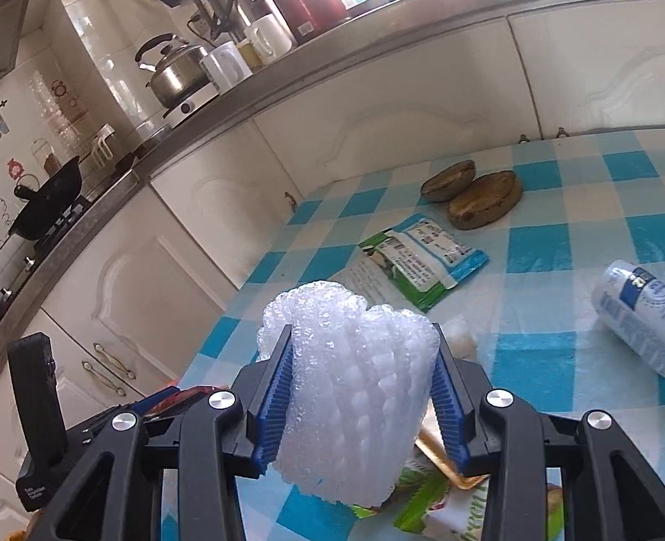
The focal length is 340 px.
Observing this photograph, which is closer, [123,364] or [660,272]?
[660,272]

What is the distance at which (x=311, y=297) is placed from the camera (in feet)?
0.406

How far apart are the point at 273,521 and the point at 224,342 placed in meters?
0.218

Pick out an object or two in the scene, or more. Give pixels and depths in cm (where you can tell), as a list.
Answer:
- white foam net (355, 391)
- plastic bottle (653, 324): 11.4 cm

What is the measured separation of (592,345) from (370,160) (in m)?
0.398

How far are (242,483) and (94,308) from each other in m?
0.632

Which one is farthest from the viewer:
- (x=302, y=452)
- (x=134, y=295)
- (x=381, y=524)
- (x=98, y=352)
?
(x=134, y=295)

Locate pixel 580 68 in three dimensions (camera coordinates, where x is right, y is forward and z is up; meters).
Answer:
(0.277, 0.262, 0.227)

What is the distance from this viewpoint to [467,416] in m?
0.070

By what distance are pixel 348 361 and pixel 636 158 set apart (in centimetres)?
36.7

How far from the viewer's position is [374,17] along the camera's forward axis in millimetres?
306

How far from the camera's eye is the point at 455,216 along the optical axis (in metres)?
0.307

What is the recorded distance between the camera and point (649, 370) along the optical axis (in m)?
0.130

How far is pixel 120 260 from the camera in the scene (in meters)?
0.702

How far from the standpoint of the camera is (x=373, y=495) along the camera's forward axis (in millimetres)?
107

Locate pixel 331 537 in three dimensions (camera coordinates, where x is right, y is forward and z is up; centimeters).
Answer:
(-0.6, 16.5, -16.6)

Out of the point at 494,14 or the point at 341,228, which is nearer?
the point at 494,14

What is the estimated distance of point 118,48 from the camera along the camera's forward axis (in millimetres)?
847
